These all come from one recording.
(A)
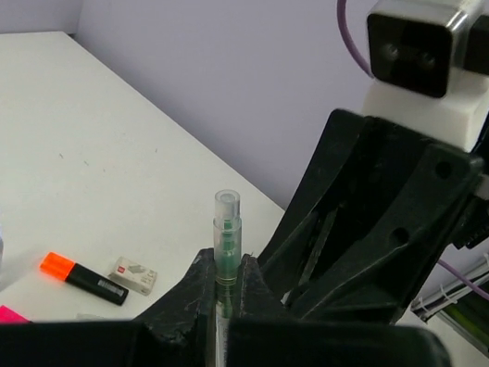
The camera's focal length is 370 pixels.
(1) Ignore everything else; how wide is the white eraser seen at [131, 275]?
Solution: 32 mm.
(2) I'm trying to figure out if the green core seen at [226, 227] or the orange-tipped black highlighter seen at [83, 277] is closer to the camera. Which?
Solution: The green core.
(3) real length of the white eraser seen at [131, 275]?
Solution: 56 mm.
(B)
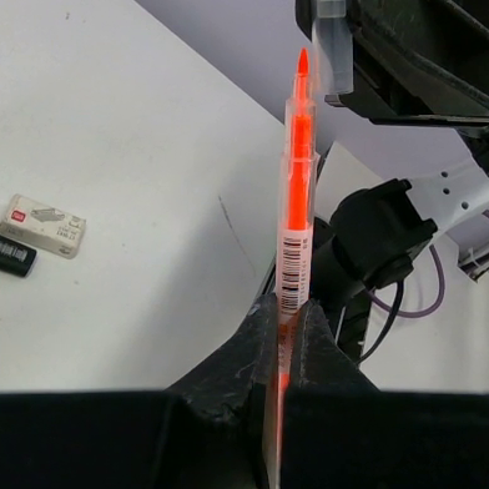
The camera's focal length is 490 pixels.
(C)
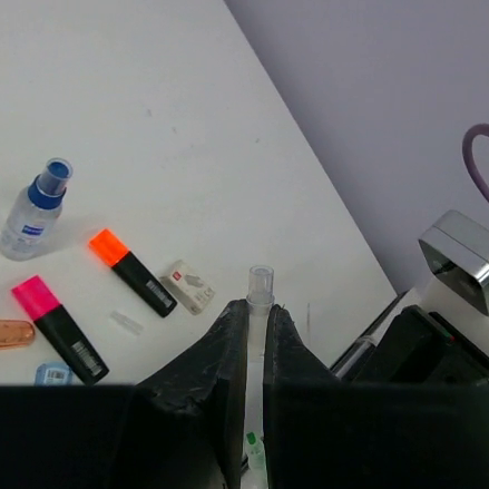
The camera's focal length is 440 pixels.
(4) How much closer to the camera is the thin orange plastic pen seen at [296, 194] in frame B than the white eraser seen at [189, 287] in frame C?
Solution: 336 mm.
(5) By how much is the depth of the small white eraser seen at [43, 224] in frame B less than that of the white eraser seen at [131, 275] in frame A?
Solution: 103 mm.
